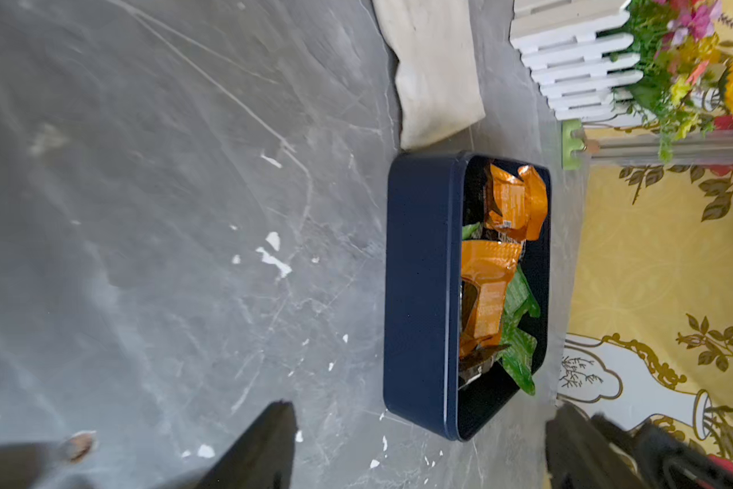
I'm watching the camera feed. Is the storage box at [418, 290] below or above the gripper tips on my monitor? above
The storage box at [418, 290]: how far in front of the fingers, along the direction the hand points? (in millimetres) 145 mm
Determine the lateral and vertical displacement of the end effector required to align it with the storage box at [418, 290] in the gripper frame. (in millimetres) right by 3 mm and down by 75 mm
